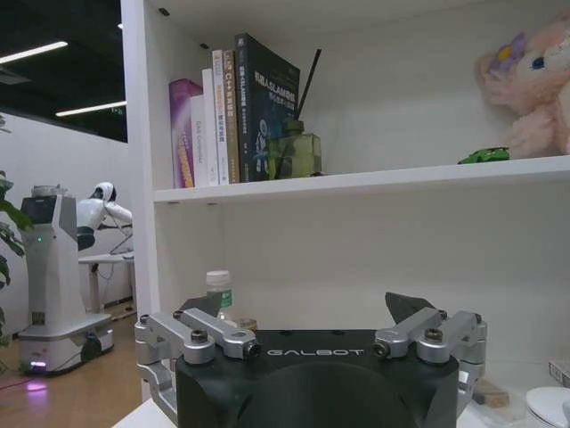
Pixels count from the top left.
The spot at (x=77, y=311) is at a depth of 2.59 m.
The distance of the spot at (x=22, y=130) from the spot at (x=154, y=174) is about 3.95 m.
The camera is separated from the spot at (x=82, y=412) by 1.93 m.
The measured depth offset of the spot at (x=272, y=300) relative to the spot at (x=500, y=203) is 0.13 m.
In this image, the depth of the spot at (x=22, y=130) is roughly 3.58 m.
